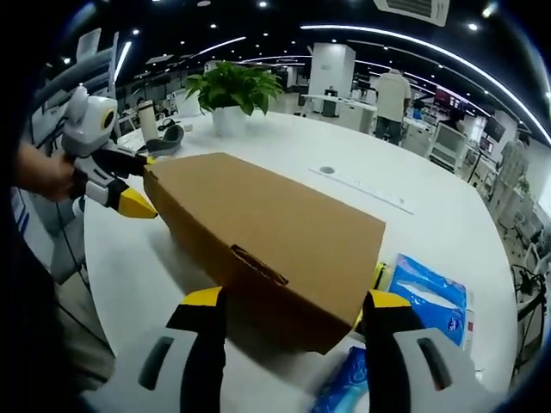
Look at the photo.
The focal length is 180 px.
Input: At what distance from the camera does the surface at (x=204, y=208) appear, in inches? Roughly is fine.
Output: 5 in
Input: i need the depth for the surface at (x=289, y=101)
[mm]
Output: 4784 mm
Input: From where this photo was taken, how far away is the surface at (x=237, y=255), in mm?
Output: 92 mm
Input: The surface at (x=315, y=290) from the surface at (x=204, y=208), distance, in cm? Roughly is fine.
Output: 9 cm
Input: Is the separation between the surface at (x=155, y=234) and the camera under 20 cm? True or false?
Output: false
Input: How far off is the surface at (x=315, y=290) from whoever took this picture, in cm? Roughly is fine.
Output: 8 cm
